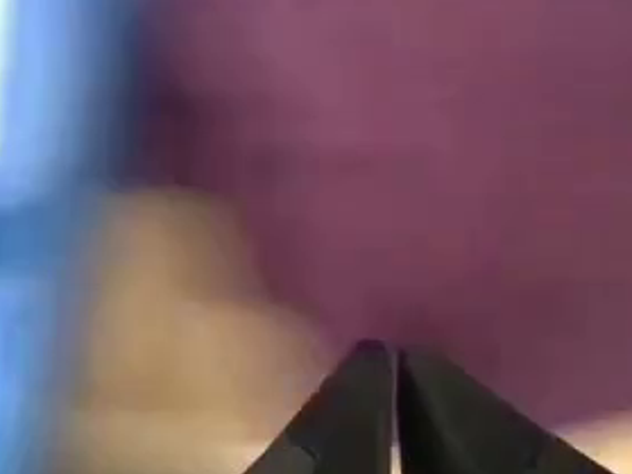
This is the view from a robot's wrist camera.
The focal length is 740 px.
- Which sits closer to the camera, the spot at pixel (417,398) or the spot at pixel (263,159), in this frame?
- the spot at pixel (417,398)
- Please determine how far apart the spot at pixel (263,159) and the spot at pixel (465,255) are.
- 4.6 cm
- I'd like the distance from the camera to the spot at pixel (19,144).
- 14.0 cm
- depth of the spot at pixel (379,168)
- 15.0 cm
